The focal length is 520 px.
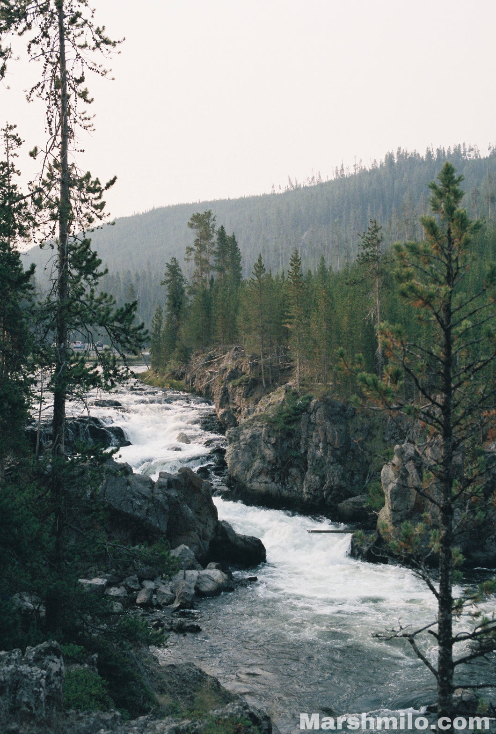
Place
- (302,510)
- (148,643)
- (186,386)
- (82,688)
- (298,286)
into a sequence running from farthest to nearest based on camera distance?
(186,386), (298,286), (302,510), (148,643), (82,688)

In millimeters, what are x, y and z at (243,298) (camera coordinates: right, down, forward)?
(-470, -7250, 55406)

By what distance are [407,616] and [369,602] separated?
1.95 meters

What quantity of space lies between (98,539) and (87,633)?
2.18m

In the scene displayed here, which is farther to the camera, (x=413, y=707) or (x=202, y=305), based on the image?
(x=202, y=305)

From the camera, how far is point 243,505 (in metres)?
35.1

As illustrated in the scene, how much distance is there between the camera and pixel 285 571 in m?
26.2

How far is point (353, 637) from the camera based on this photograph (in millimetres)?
19328

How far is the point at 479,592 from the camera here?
8656 mm

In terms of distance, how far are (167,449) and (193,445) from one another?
2.44m

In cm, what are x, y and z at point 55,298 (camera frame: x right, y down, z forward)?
(-514, -183, 1401)

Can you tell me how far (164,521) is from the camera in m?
25.5

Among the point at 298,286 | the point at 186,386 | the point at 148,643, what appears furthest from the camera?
the point at 186,386

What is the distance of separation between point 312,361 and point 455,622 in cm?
2745

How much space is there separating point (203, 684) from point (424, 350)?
444 inches

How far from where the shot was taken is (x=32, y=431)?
113 feet

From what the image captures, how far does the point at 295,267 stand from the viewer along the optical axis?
1822 inches

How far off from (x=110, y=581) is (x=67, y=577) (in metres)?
11.1

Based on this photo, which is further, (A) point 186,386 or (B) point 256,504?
(A) point 186,386

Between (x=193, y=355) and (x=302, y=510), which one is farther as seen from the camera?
(x=193, y=355)

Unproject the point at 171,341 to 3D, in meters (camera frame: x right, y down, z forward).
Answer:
(-11.20, -3.64, 76.25)

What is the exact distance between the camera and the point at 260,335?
52094mm

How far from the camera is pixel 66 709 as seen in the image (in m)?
10.1
